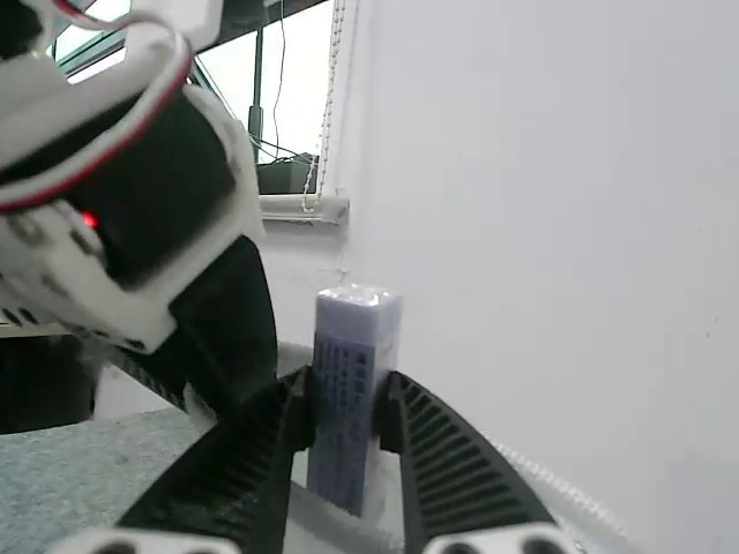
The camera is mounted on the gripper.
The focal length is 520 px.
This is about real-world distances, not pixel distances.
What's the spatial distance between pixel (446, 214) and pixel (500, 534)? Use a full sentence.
Pixel (500, 534) lies at a distance from pixel (446, 214) of about 446 millimetres.

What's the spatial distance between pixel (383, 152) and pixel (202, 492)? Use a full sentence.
Pixel (202, 492) lies at a distance from pixel (383, 152) of about 512 millimetres.

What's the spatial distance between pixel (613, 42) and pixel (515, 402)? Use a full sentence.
Pixel (515, 402) lies at a distance from pixel (613, 42) of about 301 millimetres.

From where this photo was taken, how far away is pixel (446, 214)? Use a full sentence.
From where the picture was taken, pixel (446, 214) is about 506 millimetres away.

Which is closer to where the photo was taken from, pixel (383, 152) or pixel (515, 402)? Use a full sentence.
Of pixel (383, 152) and pixel (515, 402), the lower depth value goes to pixel (515, 402).

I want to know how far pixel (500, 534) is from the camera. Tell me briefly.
Pixel (500, 534) lies at roughly 73 millimetres from the camera.

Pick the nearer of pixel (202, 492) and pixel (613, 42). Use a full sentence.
Of pixel (202, 492) and pixel (613, 42), the lower depth value goes to pixel (202, 492).

